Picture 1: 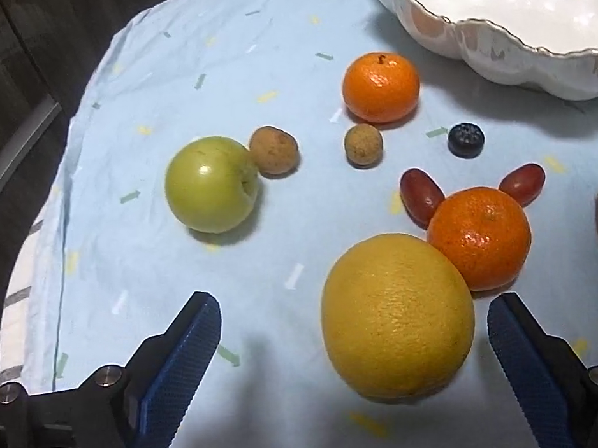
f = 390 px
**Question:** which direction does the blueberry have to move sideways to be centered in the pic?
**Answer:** Left

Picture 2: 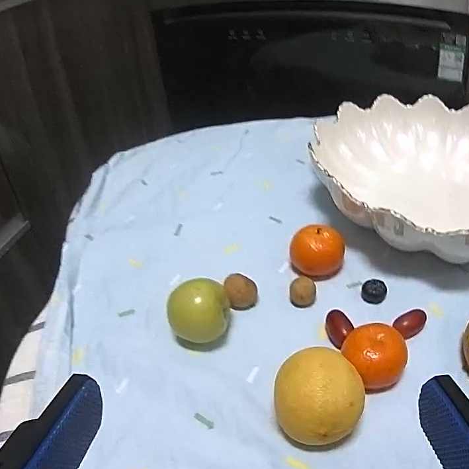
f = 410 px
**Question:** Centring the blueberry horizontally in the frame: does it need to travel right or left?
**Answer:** Left

